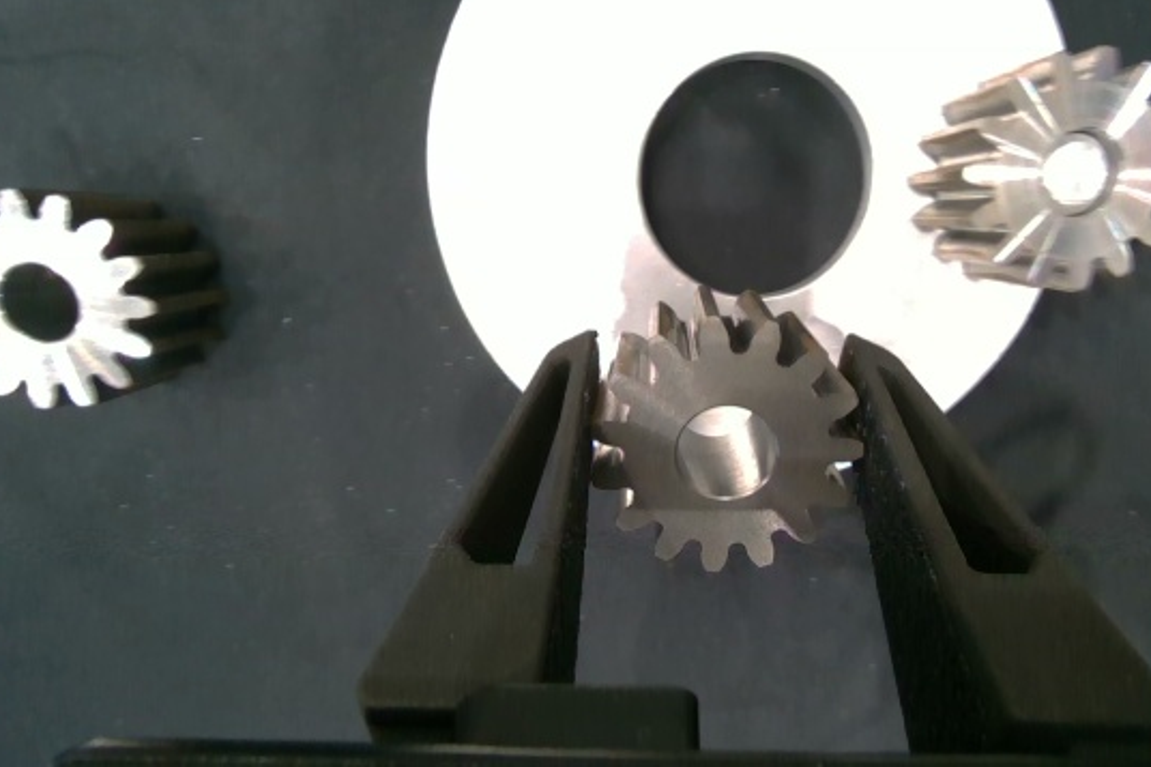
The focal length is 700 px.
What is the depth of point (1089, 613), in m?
0.071
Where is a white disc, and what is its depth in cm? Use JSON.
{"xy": [565, 65], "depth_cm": 14.1}
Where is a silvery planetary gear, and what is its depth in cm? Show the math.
Pixel: (97, 297)
Endpoints: (97, 196), (97, 400)
Size in the image = 400 - 196 = 204 px
True size ≈ 4.0 cm
Depth = focal length * true size / size in the image = 700 * 4.0 / 204 = 13.7 cm
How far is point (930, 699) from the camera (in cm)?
8.0
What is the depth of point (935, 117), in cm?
14.5
